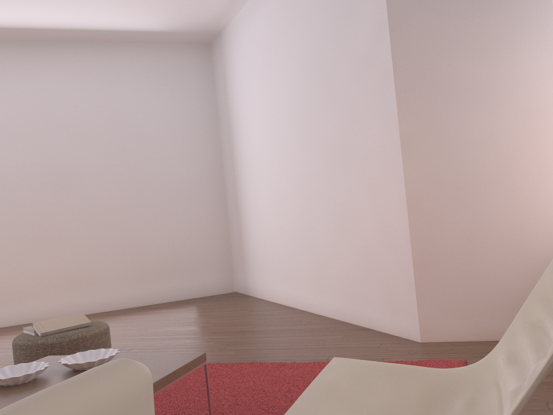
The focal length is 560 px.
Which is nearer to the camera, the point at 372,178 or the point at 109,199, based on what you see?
the point at 372,178

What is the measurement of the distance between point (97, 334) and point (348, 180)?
215 centimetres

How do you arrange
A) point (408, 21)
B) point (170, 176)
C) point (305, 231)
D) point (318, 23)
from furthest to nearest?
point (170, 176), point (305, 231), point (318, 23), point (408, 21)

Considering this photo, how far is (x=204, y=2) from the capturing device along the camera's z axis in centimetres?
594

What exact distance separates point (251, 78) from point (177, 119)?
57.4 inches

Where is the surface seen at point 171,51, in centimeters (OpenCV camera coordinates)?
(-132, -197, 718)

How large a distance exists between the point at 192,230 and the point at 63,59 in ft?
8.35

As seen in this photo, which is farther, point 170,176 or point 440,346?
point 170,176

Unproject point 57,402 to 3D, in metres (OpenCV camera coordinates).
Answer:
(-0.28, 0.25, 0.72)

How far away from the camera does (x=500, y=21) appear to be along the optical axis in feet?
11.5

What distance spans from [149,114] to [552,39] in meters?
4.89

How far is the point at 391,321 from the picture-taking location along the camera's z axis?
4040 mm

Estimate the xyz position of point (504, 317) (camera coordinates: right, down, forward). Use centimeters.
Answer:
(146, 71, 355)

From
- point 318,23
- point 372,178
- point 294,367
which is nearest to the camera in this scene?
point 294,367

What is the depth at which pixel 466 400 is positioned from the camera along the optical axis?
1774mm

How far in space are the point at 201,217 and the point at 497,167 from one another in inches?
173

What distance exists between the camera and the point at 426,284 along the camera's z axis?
3711mm

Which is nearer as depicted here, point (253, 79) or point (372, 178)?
point (372, 178)

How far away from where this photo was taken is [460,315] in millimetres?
3639

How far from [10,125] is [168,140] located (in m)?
1.78

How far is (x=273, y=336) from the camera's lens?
4405mm

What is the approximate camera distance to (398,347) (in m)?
3.67

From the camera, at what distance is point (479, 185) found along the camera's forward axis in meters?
3.58
